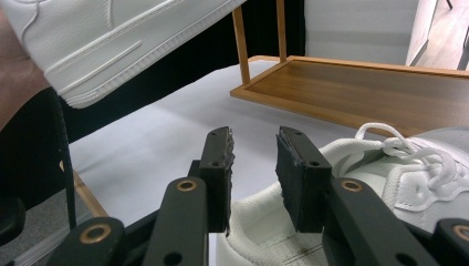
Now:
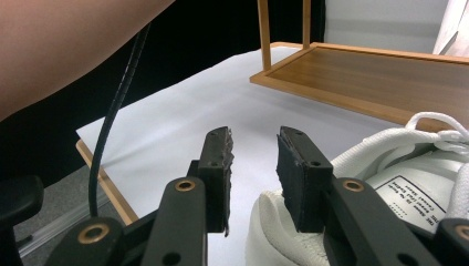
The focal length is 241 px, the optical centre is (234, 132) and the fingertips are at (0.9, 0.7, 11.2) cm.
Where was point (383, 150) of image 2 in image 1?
[337, 158]
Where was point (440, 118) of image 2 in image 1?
[383, 127]
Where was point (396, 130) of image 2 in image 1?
[343, 140]
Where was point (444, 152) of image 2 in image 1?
[391, 157]
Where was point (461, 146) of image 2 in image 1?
[402, 151]
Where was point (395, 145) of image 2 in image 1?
[346, 154]
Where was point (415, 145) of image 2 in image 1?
[364, 153]
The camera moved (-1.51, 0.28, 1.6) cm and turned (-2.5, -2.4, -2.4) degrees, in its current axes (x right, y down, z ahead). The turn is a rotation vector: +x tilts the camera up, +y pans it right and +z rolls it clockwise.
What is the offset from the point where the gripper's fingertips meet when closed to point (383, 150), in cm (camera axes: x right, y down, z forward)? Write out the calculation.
Match in image 1: (337, 158)
Lens distortion: small
With the camera's turn undone = (337, 158) rotated by (2.5, 2.4, 2.4) degrees = (348, 152)
Disparity in x = 348 - 383 = -35 px
Pixels from centre = 348 - 234 = 114 px
Depth = (focal length * move right - pixels from centre * move ahead) / disparity = (241 * (-1.51) - 114 * 1.6) / (-35) = (-363.91 - 182.4) / (-35) = -546.31 / (-35) = 15.6 cm
Right of the camera = (x - centre x) * depth / focal length = (383 - 234) * 15.6 / 241 = 9.6 cm
Down from the camera = (y - centre y) * depth / focal length = (150 - 132) * 15.6 / 241 = 1.2 cm
Offset = (right, down, depth) - fingertips = (9.6, 1.2, 15.6) - (0.9, 0.7, 11.2) = (8.7, 0.5, 4.4) cm
If I closed now, would that point be between the fingertips? no
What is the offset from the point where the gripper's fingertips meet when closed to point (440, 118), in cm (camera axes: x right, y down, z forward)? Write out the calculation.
Match in image 1: (383, 127)
Lens distortion: small
With the camera's turn undone = (383, 127) rotated by (2.5, 2.4, 2.4) degrees = (398, 123)
Disparity in x = 398 - 440 = -42 px
Pixels from centre = 398 - 234 = 164 px
Depth = (focal length * move right - pixels from centre * move ahead) / disparity = (241 * (-1.51) - 164 * 1.6) / (-42) = (-363.91 - 262.4) / (-42) = -626.31 / (-42) = 14.9 cm
Right of the camera ≈ 12.9 cm
Down from the camera ≈ -0.9 cm
Offset = (right, down, depth) - fingertips = (12.9, -0.9, 14.9) - (0.9, 0.7, 11.2) = (12.0, -1.6, 3.7) cm
If I closed now, would that point be between the fingertips? no
